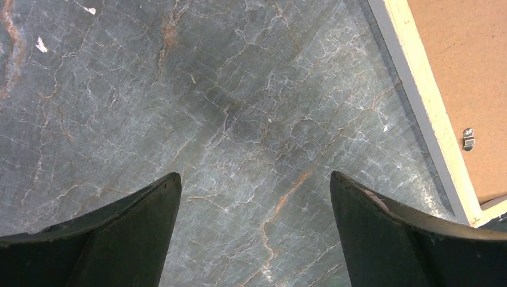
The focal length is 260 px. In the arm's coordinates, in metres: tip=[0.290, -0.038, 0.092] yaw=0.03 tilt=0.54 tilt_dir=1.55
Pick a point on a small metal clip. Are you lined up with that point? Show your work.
Small metal clip: pixel (469, 140)
Where the gripper would land: (251, 133)
Offset right in the image ≈ 0.197 m
Offset up in the image ≈ -0.008 m
Image right, in the arm's axes = (cos(yaw), sin(yaw)) = (cos(0.03), sin(0.03)) = (1.000, 0.030)
Image up, in the arm's axes = (-sin(yaw), cos(yaw)) = (-0.030, 1.000)
Move = offset right × image right + offset up × image up = 0.197 × (1.000, 0.030) + (-0.008) × (-0.030, 1.000) = (0.197, -0.002) m
New position = tip + move = (0.290, -0.038) + (0.197, -0.002) = (0.487, -0.040) m
Length of the move = √(0.197² + (-0.002)²) = 0.197 m
Lined up (within 0.02 m)? 0.197 ≥ 0.02, so no
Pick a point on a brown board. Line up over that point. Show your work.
Brown board: pixel (461, 26)
Where the gripper would land: (251, 133)
Offset right in the image ≈ 0.163 m
Offset up in the image ≈ 0.086 m
Image right, in the arm's axes = (cos(yaw), sin(yaw)) = (cos(0.03), sin(0.03)) = (1.000, 0.030)
Image up, in the arm's axes = (-sin(yaw), cos(yaw)) = (-0.030, 1.000)
Move = offset right × image right + offset up × image up = 0.163 × (1.000, 0.030) + 0.086 × (-0.030, 1.000) = (0.160, 0.091) m
New position = tip + move = (0.290, -0.038) + (0.160, 0.091) = (0.450, 0.053) m
Length of the move = √(0.160² + 0.091²) = 0.184 m
Lined up before the move (within 0.02 m)? 0.184 ≥ 0.02, so no
